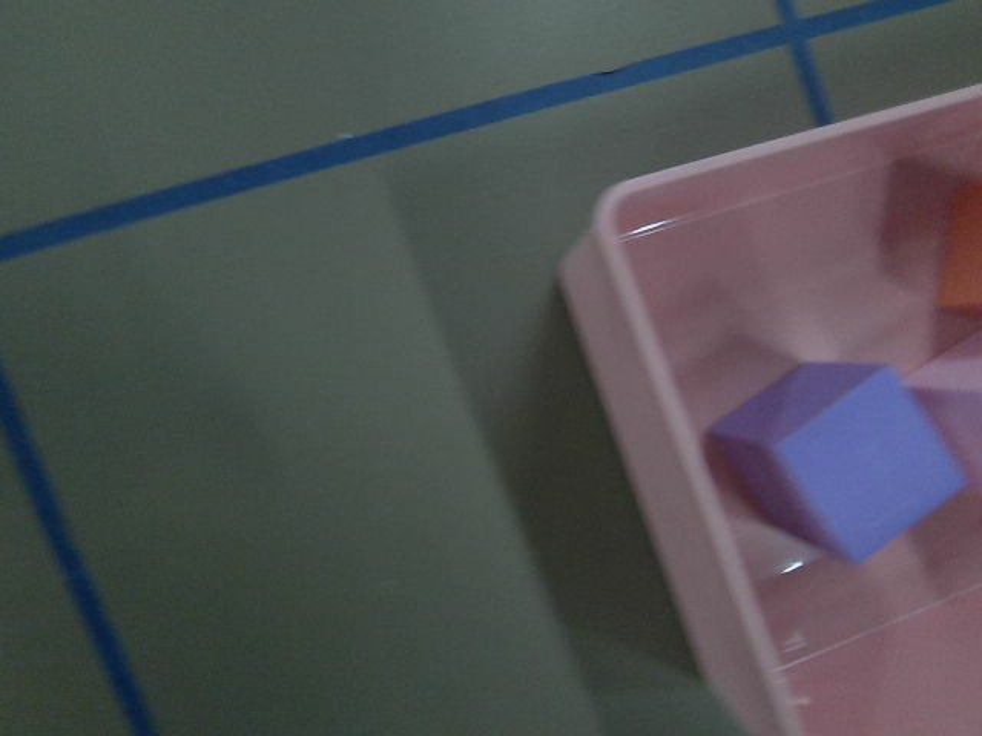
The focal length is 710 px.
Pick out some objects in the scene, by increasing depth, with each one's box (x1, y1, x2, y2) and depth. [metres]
- blue cube: [710, 363, 967, 561], 0.286 m
- pink plastic bin: [562, 86, 982, 736], 0.345 m
- orange block: [939, 186, 982, 313], 0.351 m

